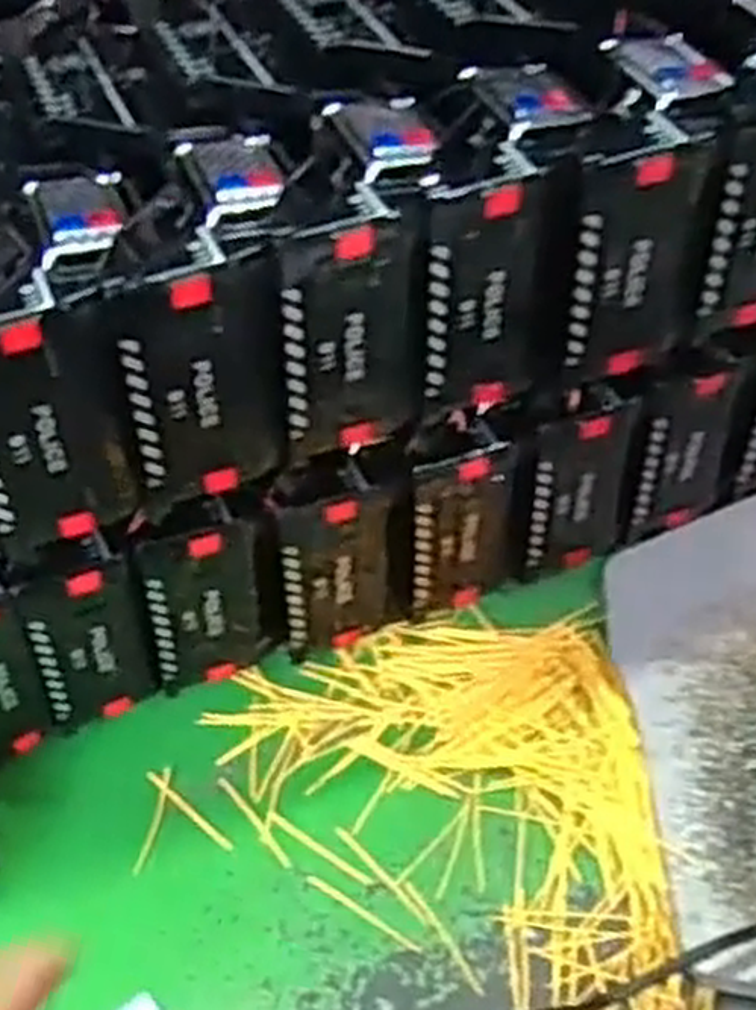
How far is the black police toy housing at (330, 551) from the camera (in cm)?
53.4
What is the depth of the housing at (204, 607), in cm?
52.3
